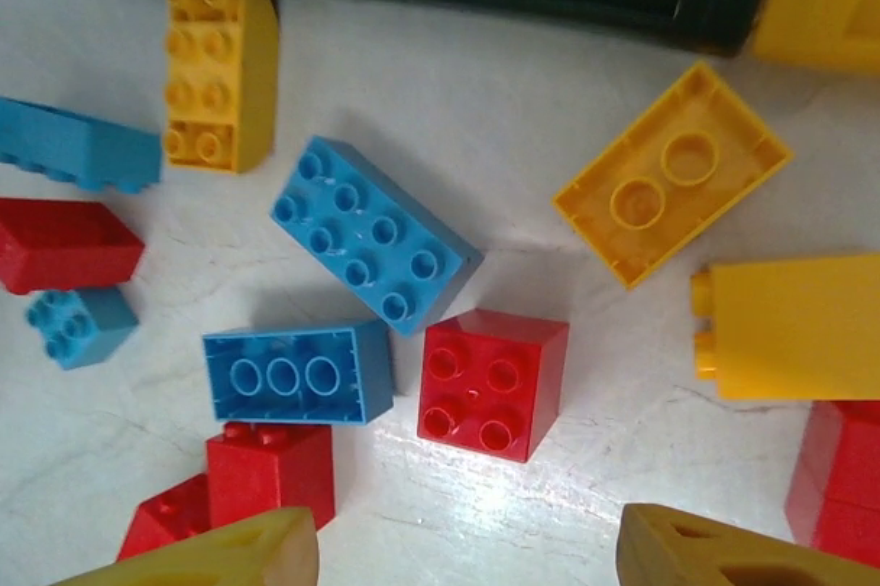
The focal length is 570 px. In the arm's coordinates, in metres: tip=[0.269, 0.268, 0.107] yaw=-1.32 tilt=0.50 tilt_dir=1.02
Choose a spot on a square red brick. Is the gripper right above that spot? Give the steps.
Square red brick: pixel (492, 384)
Spot straight below the gripper: (549, 428)
Gap right in the image: about -0.012 m
Gap up in the image: about 0.013 m
Image right, in the arm's axes = (cos(yaw), sin(yaw)) = (cos(-1.32), sin(-1.32)) = (0.248, -0.969)
Image up, in the arm's axes = (-sin(yaw), cos(yaw)) = (0.969, 0.248)
Move = gap right * image right + gap up * image up = -0.012 * (0.248, -0.969) + 0.013 * (0.969, 0.248) = (0.010, 0.015) m
Target = tip + move = (0.269, 0.268) + (0.010, 0.015) = (0.279, 0.283) m
Length of the move = sqrt(0.010^2 + 0.015^2) = 0.018 m
Lined up (within 0.02 m)? 0.018 < 0.02, so yes
